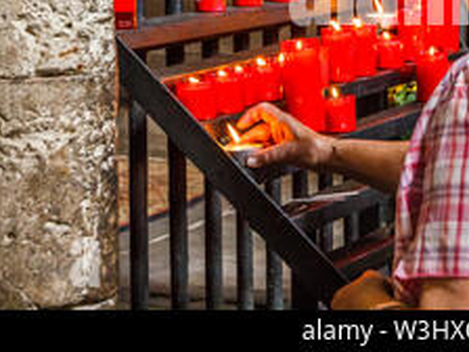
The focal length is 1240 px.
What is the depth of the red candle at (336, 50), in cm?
378.1
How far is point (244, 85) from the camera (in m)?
3.39
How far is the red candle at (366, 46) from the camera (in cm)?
391.8
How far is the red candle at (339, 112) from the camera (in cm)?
355.1
